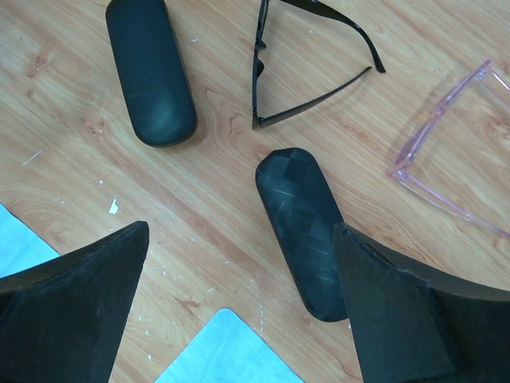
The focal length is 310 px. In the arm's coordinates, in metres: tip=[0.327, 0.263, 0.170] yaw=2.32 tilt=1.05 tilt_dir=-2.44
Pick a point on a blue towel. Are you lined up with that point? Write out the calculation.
Blue towel: pixel (225, 353)
Spot straight below the gripper: (233, 237)
Offset right in the picture ~ -0.005 m
Offset up in the picture ~ -0.106 m
Picture right, in the arm's axes = (cos(yaw), sin(yaw)) = (cos(2.32), sin(2.32)) = (-0.681, 0.732)
Picture up, in the arm's axes = (-sin(yaw), cos(yaw)) = (-0.732, -0.681)
Move = offset right * picture right + offset up * picture up = -0.005 * (-0.681, 0.732) + (-0.106) * (-0.732, -0.681) = (0.081, 0.069) m
Target = tip + move = (0.327, 0.263) + (0.081, 0.069) = (0.408, 0.332) m
Length of the move = sqrt(0.081**2 + 0.069**2) = 0.106 m
Lined up (within 0.02 m)? 0.106 >= 0.02, so no
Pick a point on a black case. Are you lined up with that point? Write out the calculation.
Black case: pixel (154, 85)
Spot straight below the gripper: (233, 237)
Offset right in the picture ~ -0.073 m
Offset up in the picture ~ 0.133 m
Picture right, in the arm's axes = (cos(yaw), sin(yaw)) = (cos(2.32), sin(2.32)) = (-0.681, 0.732)
Picture up, in the arm's axes = (-sin(yaw), cos(yaw)) = (-0.732, -0.681)
Move = offset right * picture right + offset up * picture up = -0.073 * (-0.681, 0.732) + 0.133 * (-0.732, -0.681) = (-0.048, -0.144) m
Target = tip + move = (0.327, 0.263) + (-0.048, -0.144) = (0.279, 0.119) m
Length of the move = sqrt((-0.048)**2 + (-0.144)**2) = 0.152 m
Lined up (within 0.02 m)? 0.152 >= 0.02, so no
